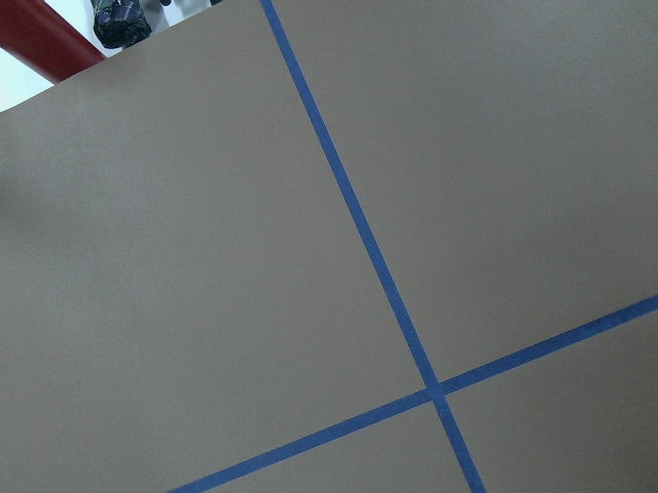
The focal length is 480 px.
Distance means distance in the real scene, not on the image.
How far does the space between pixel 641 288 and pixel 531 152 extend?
13.2 centimetres

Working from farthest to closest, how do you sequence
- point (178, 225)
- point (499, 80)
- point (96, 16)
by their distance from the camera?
point (96, 16)
point (178, 225)
point (499, 80)

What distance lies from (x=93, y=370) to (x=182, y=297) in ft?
0.33

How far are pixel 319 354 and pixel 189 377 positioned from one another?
0.11 metres

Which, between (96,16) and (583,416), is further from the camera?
(96,16)

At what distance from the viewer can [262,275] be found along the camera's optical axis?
406 mm

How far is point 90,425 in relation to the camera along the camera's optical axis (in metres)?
0.41

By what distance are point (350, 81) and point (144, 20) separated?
0.970ft

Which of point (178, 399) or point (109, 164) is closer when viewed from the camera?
point (178, 399)

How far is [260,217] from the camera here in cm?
41.5

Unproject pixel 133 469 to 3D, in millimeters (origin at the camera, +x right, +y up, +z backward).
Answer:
(-163, -184, -397)

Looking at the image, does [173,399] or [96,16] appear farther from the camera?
[96,16]

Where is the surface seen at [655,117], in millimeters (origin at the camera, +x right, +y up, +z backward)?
(256, 104, -374)

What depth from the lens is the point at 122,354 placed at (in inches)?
16.33

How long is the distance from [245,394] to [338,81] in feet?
0.92

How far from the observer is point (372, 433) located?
37.1cm

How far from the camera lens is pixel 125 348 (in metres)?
0.41

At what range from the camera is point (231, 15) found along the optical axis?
45.2 centimetres

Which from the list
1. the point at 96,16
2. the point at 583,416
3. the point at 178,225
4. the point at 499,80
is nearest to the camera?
the point at 583,416

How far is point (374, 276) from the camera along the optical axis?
390 mm

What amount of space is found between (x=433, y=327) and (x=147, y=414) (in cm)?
24.9

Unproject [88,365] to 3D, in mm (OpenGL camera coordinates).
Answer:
(-211, -102, -418)

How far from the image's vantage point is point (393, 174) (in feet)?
1.32
